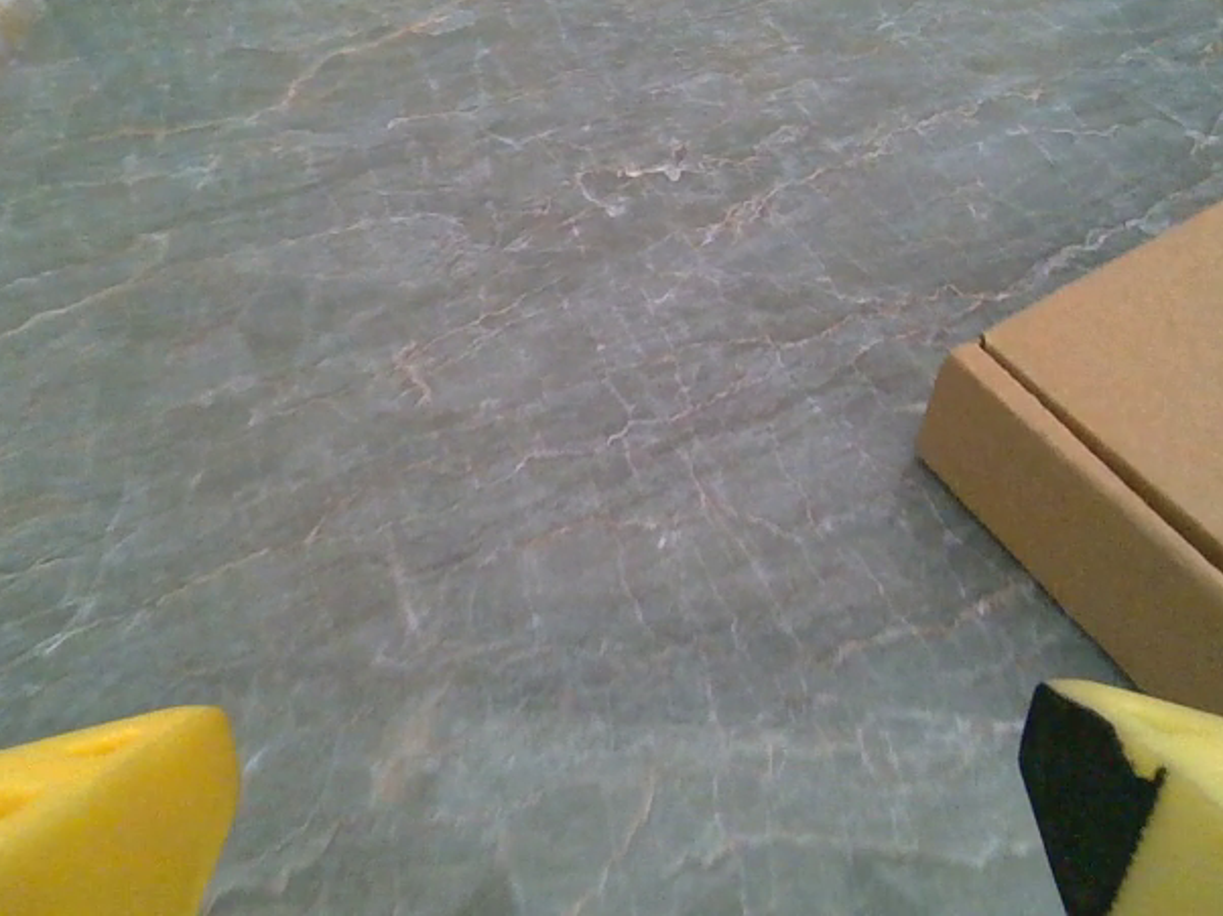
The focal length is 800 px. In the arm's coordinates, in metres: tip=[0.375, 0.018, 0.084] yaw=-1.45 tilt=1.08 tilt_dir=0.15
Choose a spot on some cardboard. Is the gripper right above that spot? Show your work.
Cardboard: pixel (1102, 429)
Going straight down, the gripper lands at: (650, 837)
Error right in the picture ≈ 0.087 m
Error up in the picture ≈ 0.059 m
Picture right, in the arm's axes = (cos(yaw), sin(yaw)) = (cos(-1.45), sin(-1.45)) = (0.121, -0.993)
Picture up, in the arm's axes = (-sin(yaw), cos(yaw)) = (0.993, 0.121)
Move = error right * picture right + error up * picture up = 0.087 * (0.121, -0.993) + 0.059 * (0.993, 0.121) = (0.069, -0.079) m
Target = tip + move = (0.375, 0.018) + (0.069, -0.079) = (0.444, -0.061) m
Length of the move = sqrt(0.069^2 + (-0.079)^2) = 0.105 m
Lined up (within 0.02 m)? 0.105 >= 0.02, so no
